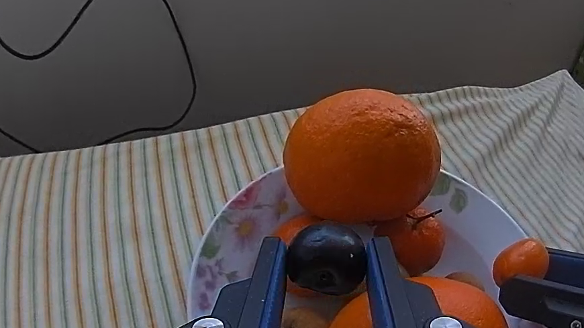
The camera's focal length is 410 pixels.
> Width of the dimpled large orange @ (362, 155) greater than 6.3 inches? Return a boolean.
False
